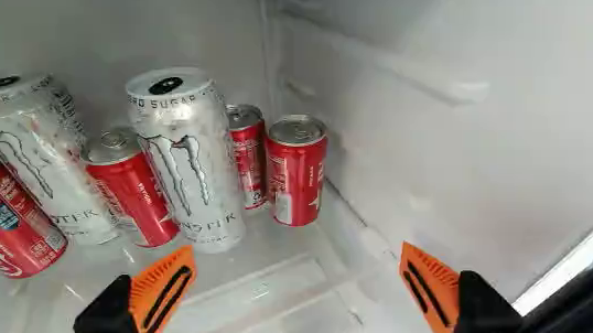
**If I'm looking through this camera, how far away is the fridge?**
I'd say 14.3 cm.

**In the real world which is larger: the silver can at [178, 108] or the red can at [298, 139]?**
The silver can, I'd say.

**Say which is nearer to the lens: the red can at [298, 139] or the silver can at [178, 108].**
The silver can is nearer.

**Give me the width of the silver can at [178, 108], please.**
About 6.0 cm.

**Does the red can at [298, 139] stretch wider than 7 cm?**
no

**Please determine how far apart the silver can at [178, 108] and the red can at [298, 139] are.**
Estimated: 9.7 cm.

